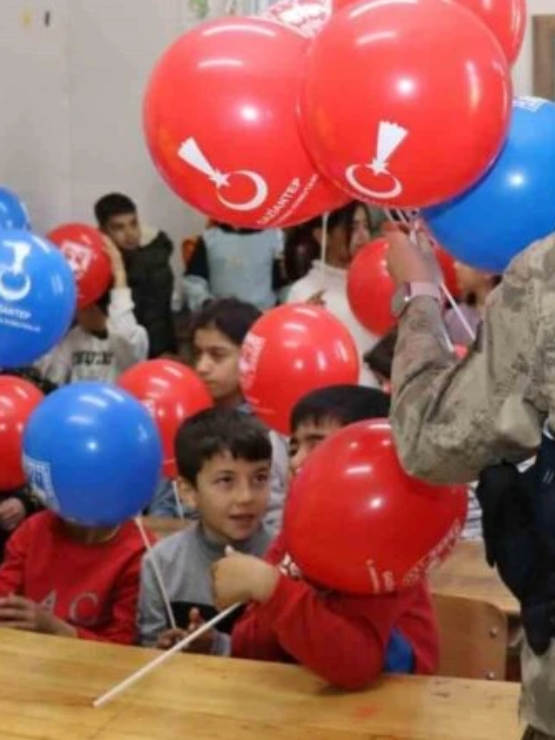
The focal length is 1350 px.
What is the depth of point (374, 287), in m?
3.883
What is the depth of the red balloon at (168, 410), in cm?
320.5
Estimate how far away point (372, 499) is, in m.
1.857
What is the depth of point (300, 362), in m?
3.027
